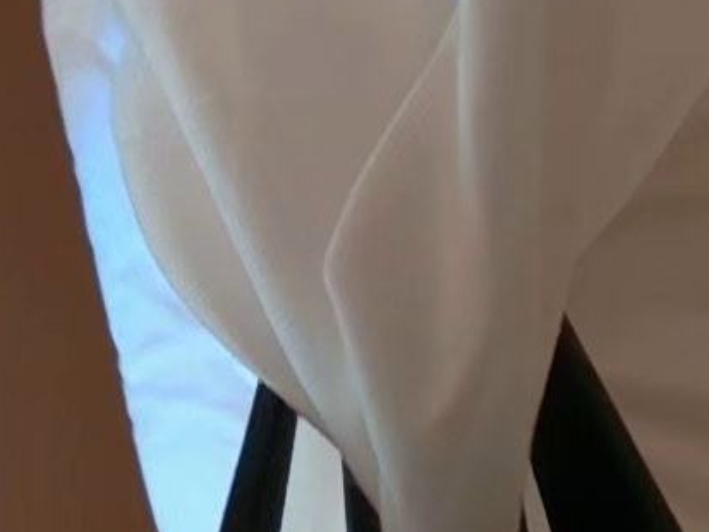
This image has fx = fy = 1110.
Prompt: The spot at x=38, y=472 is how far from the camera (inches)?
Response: 62.3

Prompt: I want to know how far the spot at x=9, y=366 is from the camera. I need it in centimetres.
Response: 160.6

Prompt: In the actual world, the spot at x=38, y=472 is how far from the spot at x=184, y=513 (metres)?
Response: 0.948

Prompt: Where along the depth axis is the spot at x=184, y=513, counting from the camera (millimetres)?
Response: 714

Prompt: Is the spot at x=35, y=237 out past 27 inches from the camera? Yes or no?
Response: Yes.

